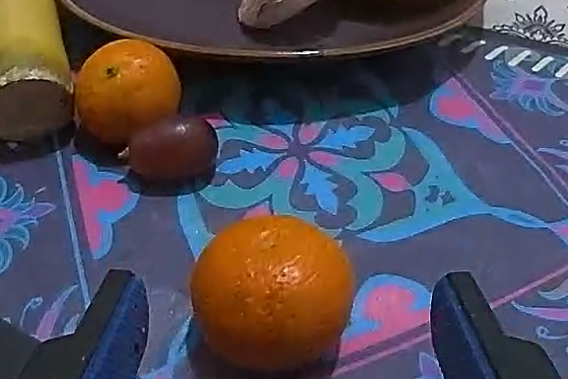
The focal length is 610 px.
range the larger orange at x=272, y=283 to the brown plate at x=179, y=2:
16.0cm
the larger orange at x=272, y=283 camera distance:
12.3cm
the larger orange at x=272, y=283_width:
3.5cm
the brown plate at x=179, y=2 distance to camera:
25.0cm
